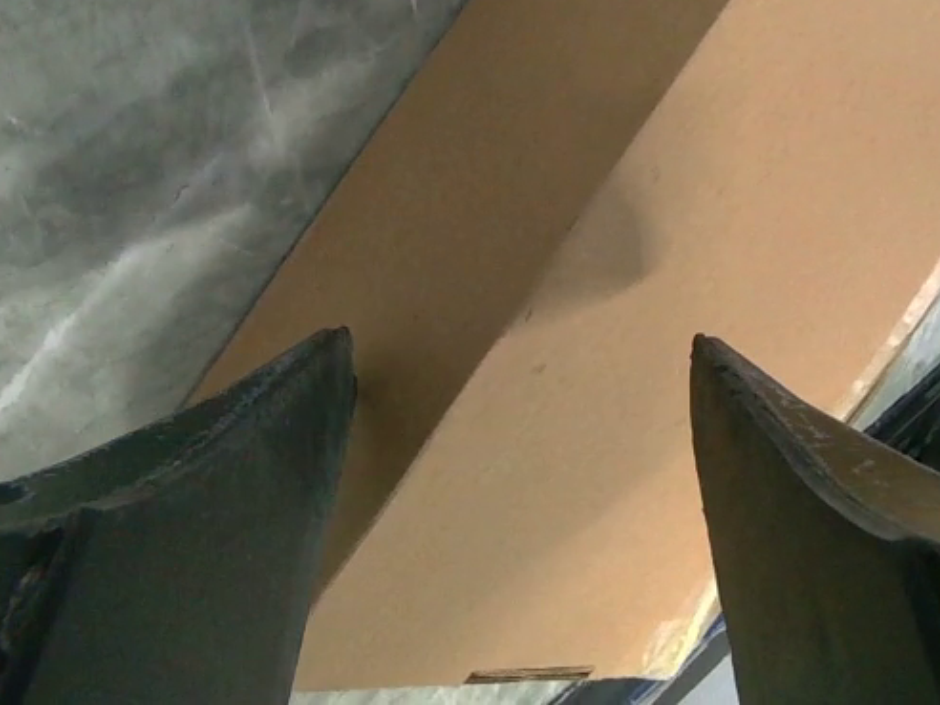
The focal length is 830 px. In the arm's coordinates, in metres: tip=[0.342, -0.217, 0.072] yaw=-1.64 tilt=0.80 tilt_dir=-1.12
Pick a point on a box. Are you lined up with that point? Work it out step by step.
Box: pixel (700, 140)
Going straight down, the gripper lands at: (520, 348)
Offset right in the image ≈ 0.040 m
Offset up in the image ≈ 0.032 m
Image right, in the arm's axes = (cos(yaw), sin(yaw)) = (cos(-1.64), sin(-1.64)) = (-0.069, -0.998)
Image up, in the arm's axes = (-sin(yaw), cos(yaw)) = (0.998, -0.069)
Move = offset right × image right + offset up × image up = 0.040 × (-0.069, -0.998) + 0.032 × (0.998, -0.069) = (0.029, -0.042) m
New position = tip + move = (0.342, -0.217) + (0.029, -0.042) = (0.371, -0.259) m
Length of the move = √(0.029² + (-0.042)²) = 0.051 m
Lined up (within 0.02 m)? 0.051 ≥ 0.02, so no
